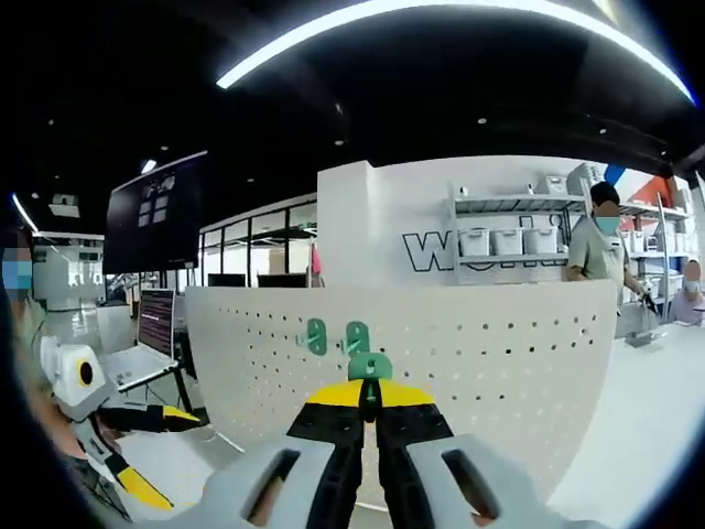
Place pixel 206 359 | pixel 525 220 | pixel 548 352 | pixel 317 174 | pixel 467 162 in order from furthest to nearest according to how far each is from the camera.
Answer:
pixel 317 174 → pixel 467 162 → pixel 525 220 → pixel 206 359 → pixel 548 352

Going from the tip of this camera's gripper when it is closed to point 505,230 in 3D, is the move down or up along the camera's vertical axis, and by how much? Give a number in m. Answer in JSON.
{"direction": "up", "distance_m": 0.416}

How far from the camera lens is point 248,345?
31.0 centimetres

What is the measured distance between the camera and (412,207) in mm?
2714

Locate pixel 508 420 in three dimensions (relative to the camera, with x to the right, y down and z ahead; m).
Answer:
(0.155, 0.162, 0.178)

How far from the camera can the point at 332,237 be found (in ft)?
9.359

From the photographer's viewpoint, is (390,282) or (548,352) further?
(390,282)

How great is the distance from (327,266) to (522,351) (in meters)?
2.757

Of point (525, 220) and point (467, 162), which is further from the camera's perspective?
point (467, 162)

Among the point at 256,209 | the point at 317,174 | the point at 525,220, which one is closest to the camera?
the point at 525,220

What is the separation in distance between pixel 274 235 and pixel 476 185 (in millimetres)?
3488

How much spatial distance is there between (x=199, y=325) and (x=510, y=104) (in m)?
2.768

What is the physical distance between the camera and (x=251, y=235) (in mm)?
4354

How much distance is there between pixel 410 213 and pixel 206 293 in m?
2.614

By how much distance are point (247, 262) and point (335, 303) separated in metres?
4.711

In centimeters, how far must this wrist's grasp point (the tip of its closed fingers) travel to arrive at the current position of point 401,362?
10.7

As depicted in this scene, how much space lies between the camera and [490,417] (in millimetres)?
186

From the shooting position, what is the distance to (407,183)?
2740 mm

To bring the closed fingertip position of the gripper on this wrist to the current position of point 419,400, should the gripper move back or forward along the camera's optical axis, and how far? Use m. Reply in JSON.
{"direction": "back", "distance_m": 0.044}

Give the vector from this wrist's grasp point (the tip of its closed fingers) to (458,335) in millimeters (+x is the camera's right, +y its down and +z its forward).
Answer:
(78, 7, 76)

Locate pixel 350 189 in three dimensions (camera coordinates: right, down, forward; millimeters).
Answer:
(-172, -1010, 2772)

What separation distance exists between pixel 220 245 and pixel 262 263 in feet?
4.872

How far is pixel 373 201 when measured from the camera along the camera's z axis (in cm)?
279.1

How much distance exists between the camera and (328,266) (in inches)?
112.61

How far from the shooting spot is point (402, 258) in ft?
9.032

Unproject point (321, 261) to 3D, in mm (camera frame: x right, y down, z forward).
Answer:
(-547, -108, 2898)

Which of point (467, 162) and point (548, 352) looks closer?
point (548, 352)
